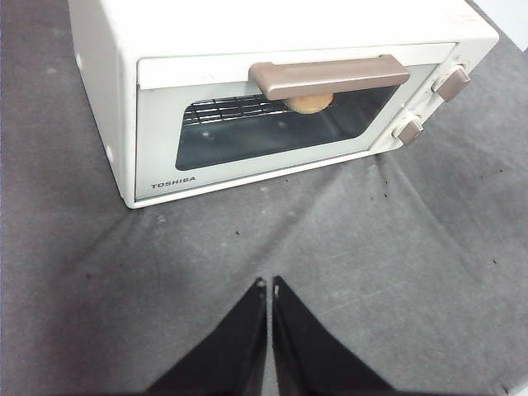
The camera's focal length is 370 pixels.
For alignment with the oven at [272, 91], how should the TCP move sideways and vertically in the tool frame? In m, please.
0.002 to the right; 0.051 up

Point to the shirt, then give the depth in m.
No shirt in this image

